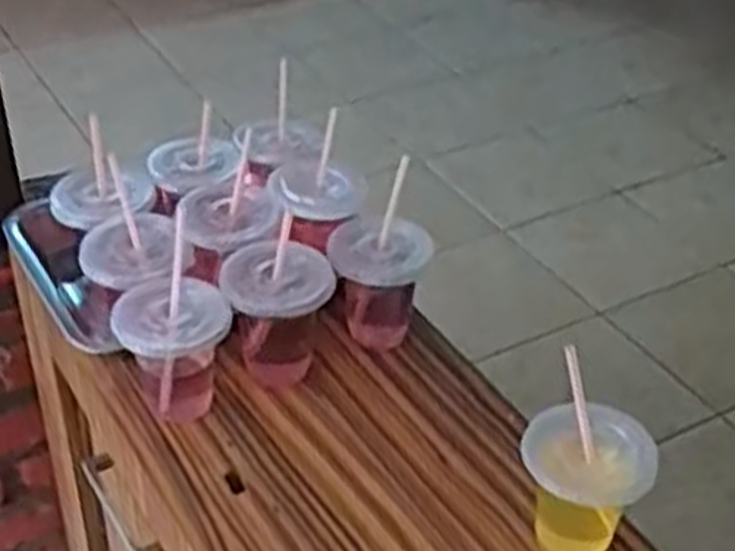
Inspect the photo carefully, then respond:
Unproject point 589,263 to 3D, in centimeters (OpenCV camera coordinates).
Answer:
(40.3, -2.2, 203.5)

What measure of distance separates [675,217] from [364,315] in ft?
4.401

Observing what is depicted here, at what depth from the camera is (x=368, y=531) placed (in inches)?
32.38

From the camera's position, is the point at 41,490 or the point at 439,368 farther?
the point at 41,490

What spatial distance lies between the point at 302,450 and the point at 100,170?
323 mm

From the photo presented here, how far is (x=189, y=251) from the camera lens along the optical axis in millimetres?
927

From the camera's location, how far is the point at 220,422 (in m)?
0.897

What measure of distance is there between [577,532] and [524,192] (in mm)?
1468

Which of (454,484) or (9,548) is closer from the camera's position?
(454,484)

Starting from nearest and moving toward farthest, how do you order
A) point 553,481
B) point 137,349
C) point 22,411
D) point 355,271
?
point 553,481 < point 137,349 < point 355,271 < point 22,411

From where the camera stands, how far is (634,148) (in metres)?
2.289

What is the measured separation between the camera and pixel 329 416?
0.913 meters

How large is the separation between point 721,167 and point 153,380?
1.677 m

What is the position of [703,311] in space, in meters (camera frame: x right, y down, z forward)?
(0.588, 0.063, 1.956)

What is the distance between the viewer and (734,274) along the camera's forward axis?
201.7 cm

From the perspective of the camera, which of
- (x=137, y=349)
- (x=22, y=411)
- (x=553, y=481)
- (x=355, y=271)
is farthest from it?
(x=22, y=411)

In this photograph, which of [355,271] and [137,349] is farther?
[355,271]

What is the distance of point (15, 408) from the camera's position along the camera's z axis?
1.187m

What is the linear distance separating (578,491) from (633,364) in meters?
1.133

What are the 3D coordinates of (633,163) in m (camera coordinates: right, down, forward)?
(0.537, -0.227, 2.271)

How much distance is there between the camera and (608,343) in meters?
1.859

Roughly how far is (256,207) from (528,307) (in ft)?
3.378

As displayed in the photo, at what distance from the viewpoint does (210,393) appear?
91.3cm
